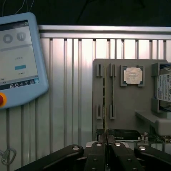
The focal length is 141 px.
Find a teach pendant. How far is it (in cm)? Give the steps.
Pixel: (8, 60)
Opposite edges: (2, 16), (17, 105)
Apparent size = √((17 − 2)² + (105 − 16)²) = 90 px
Actual size ≈ 22.8 cm
Distance from the camera = focal length × actual size ÷ apparent size = 141 × 22.8 ÷ 90 = 35.7 cm
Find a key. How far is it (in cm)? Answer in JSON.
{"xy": [1, 154], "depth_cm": 38.0}
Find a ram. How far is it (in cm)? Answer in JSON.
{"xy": [105, 100], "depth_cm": 37.8}
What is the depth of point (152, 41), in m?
0.394
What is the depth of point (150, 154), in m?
0.094
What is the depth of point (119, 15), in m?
1.209
